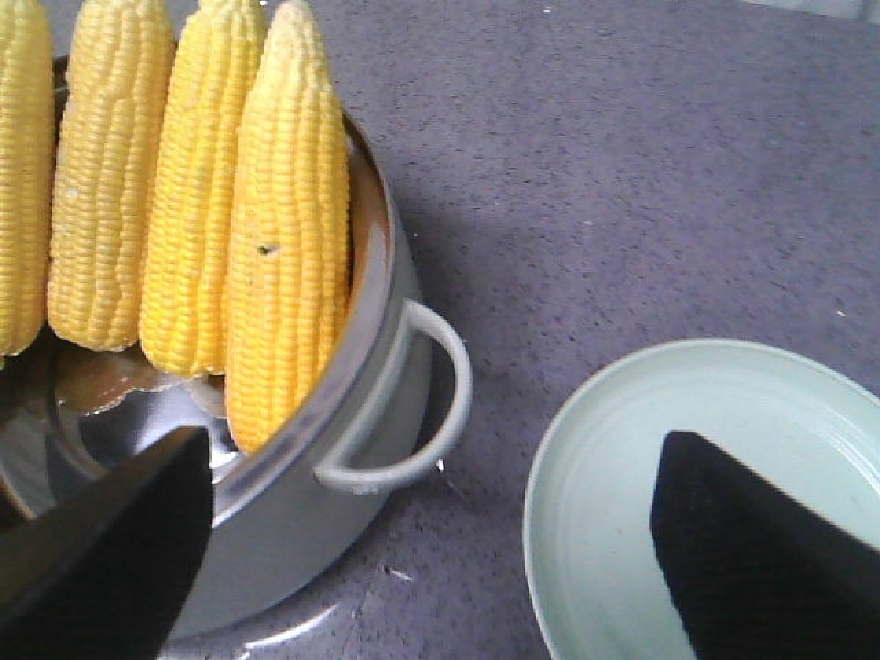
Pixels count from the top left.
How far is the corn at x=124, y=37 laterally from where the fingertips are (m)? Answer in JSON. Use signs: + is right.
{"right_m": -0.125}
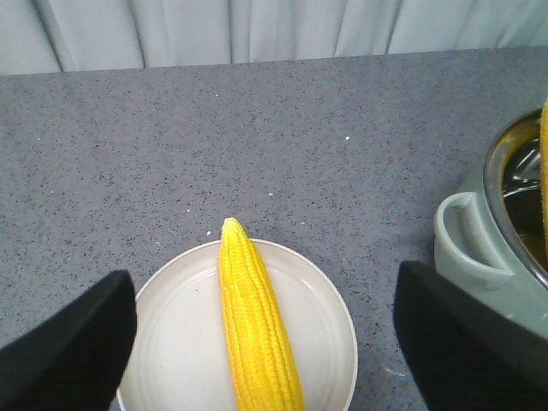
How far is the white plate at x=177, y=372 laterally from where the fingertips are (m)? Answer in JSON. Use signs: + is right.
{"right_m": -0.069}
